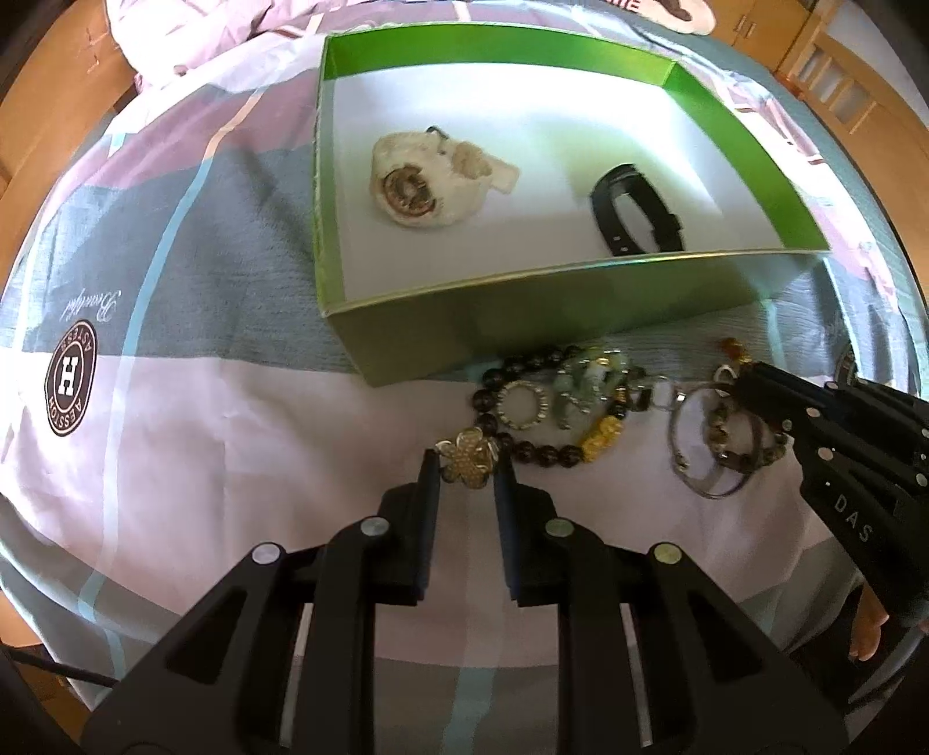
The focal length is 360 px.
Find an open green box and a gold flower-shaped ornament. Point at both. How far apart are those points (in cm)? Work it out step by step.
Open green box: pixel (552, 314), depth ≈ 11.6 cm
Gold flower-shaped ornament: pixel (469, 457), depth ≈ 11.8 cm
Difference in the image plane ≈ 5.6 cm
Depth difference = 11.8 − 11.6 = 0.2 cm
Distance = √(difference in the image plane² + depth difference²) = √(5.6² + 0.2²) = 5.6 cm
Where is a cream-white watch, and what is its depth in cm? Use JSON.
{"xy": [430, 180], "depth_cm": 14.1}
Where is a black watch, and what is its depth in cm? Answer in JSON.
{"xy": [636, 215], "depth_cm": 19.1}
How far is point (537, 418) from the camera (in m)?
0.149
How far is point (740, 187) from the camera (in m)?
0.178
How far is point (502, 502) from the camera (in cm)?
9.4
